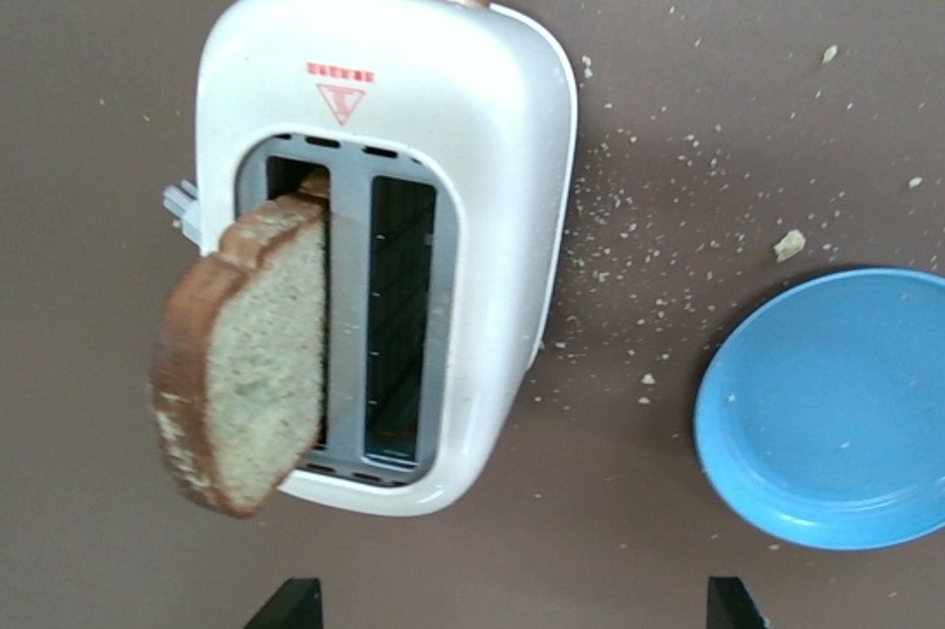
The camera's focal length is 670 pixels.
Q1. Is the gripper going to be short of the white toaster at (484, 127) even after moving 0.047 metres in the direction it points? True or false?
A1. True.

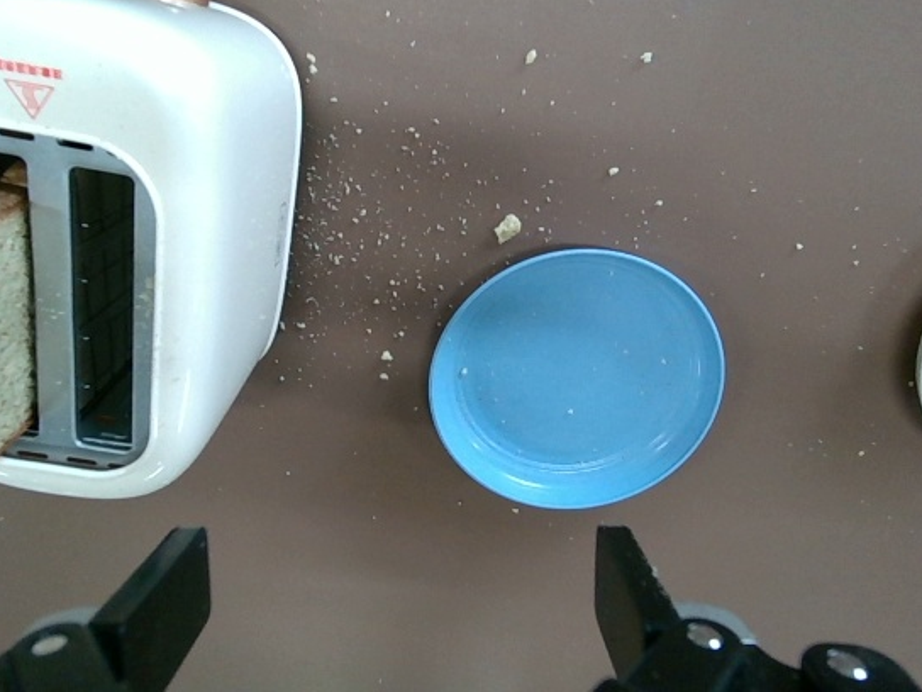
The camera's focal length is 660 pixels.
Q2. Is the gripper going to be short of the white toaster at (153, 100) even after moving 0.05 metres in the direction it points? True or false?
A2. True.

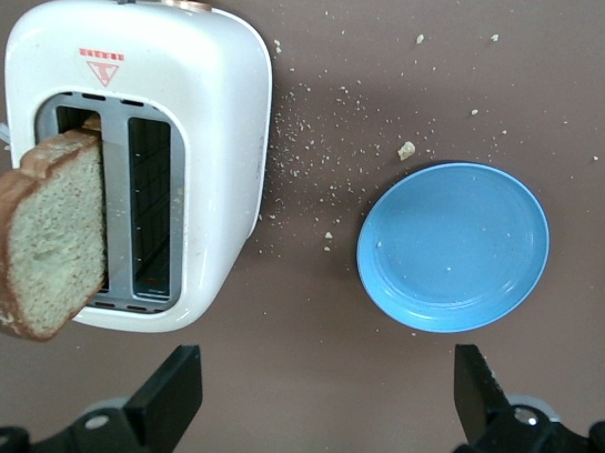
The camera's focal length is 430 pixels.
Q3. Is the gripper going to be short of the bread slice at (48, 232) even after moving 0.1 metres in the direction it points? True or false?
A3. False.

